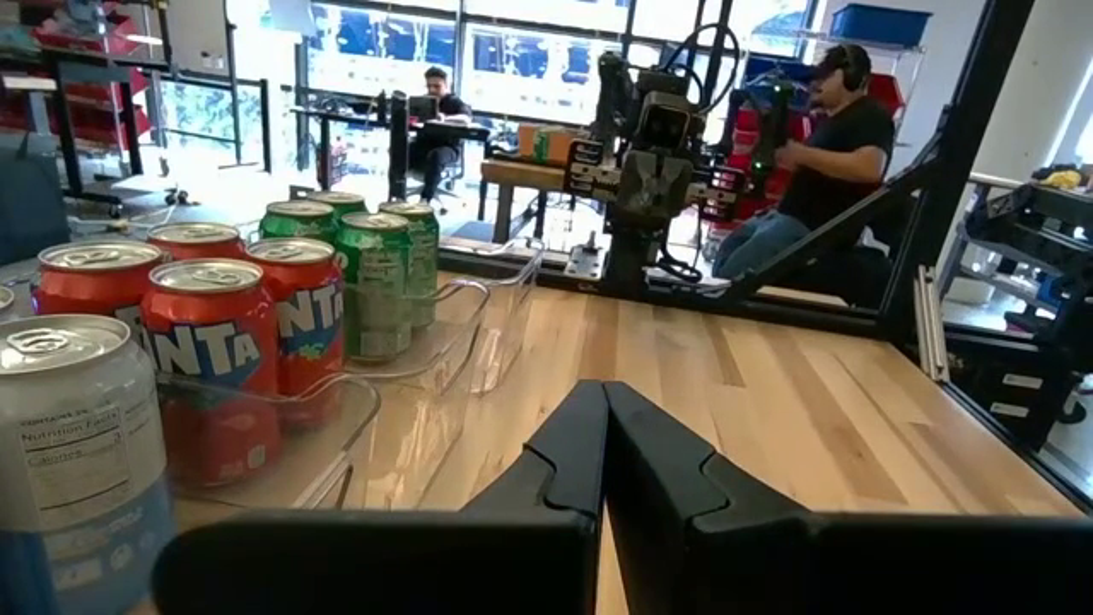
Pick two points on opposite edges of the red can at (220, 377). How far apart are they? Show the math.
Physical size ≈ 12.4 cm
Edges: (199, 259), (239, 479)
Apparent size = sqrt((239 - 199)^2 + (479 - 259)^2) = 224 px
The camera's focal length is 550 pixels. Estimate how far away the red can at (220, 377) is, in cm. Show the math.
Depth = focal length * physical size / apparent size = 550 * 12.4 / 224 = 30.4 cm
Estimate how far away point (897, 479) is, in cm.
38.2
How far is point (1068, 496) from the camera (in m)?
0.388
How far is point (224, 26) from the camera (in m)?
3.227
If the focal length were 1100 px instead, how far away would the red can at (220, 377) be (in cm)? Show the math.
Depth = focal length * physical size / apparent size = 1100 * 12.4 / 224 = 60.9 cm
